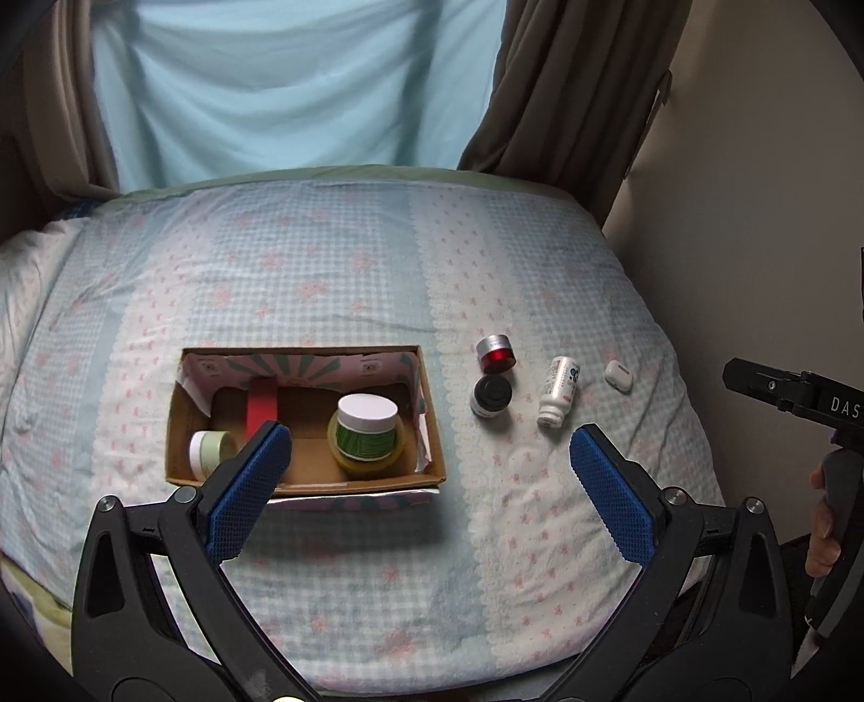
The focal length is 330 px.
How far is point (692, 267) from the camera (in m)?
0.645
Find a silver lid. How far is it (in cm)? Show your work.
Pixel: (493, 343)
Endpoints: (476, 349), (509, 341)
Apparent size = √((509 − 476)² + (349 − 341)²) = 34 px
Physical size ≈ 5.0 cm
Distance from the camera = focal length × physical size / apparent size = 330 × 5.0 / 34 = 48.5 cm
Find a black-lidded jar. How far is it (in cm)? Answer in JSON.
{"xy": [490, 397], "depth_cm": 43.8}
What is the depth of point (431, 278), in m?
0.590
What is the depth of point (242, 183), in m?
0.664
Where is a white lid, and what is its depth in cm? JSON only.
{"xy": [368, 427], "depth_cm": 34.3}
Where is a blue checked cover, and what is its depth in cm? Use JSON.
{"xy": [378, 281], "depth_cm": 56.7}
